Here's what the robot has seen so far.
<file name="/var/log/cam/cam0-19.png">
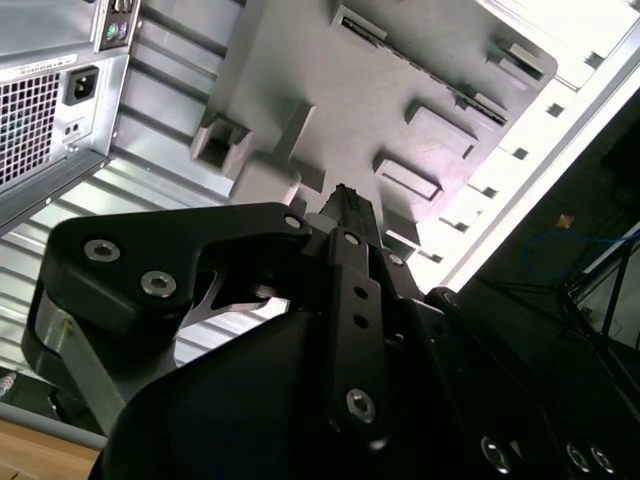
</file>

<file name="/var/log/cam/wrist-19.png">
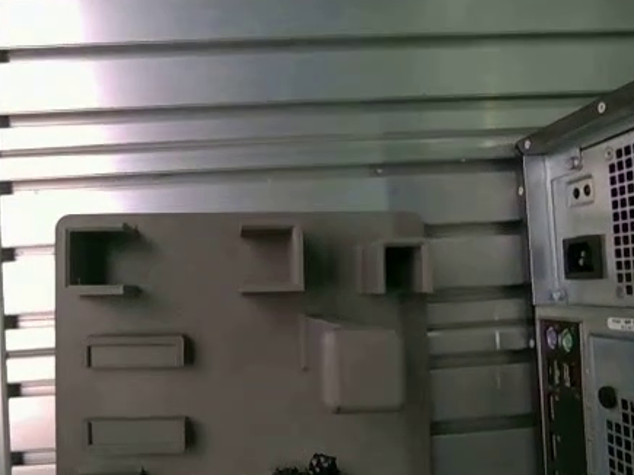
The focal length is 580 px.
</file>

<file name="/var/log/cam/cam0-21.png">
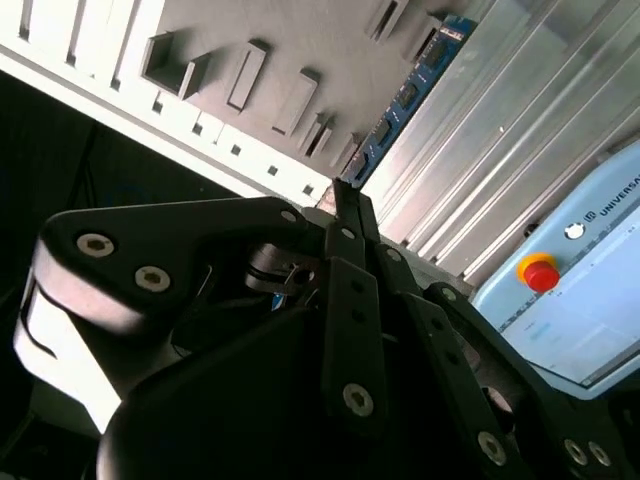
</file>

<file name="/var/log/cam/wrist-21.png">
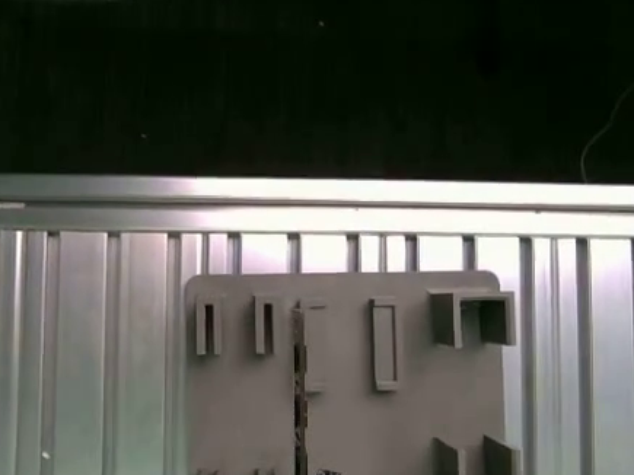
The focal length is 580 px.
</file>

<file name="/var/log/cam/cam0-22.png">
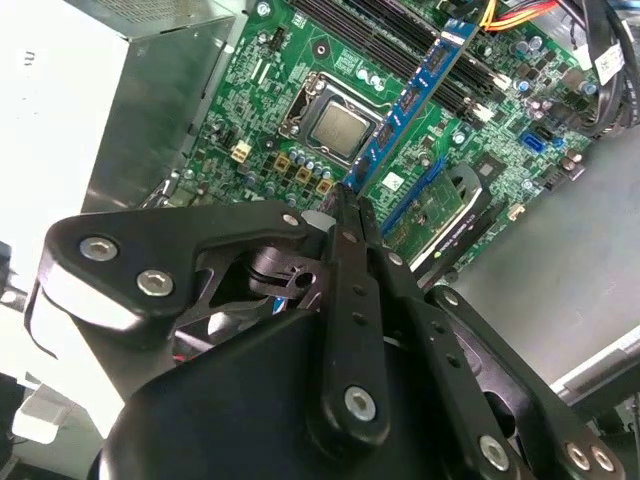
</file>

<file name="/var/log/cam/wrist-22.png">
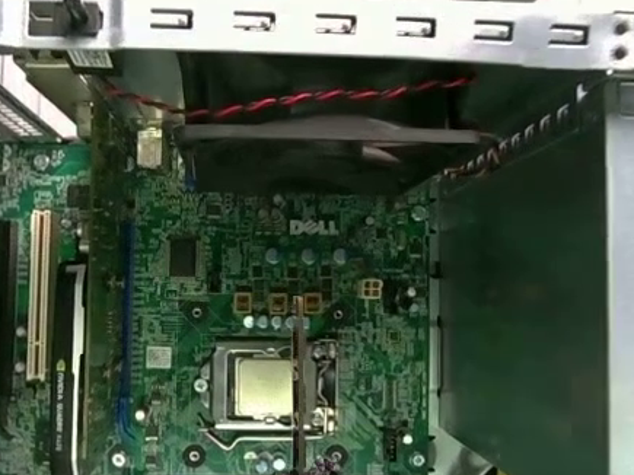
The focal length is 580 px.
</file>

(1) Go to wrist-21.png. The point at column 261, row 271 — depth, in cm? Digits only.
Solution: 37.9
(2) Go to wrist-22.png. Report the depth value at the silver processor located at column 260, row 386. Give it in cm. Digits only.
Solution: 29.6
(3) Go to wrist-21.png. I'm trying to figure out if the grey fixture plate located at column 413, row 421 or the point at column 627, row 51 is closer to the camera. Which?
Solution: grey fixture plate located at column 413, row 421
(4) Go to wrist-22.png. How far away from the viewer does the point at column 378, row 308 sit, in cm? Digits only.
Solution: 31.4
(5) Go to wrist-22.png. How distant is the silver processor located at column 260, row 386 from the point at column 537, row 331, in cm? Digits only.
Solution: 14.1
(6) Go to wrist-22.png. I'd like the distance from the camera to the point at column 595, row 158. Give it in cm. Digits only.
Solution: 18.9
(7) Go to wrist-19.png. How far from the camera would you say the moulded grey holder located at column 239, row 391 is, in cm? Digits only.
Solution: 32.7
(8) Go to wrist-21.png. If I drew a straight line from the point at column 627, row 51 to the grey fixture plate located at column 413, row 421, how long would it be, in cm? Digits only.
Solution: 124.6
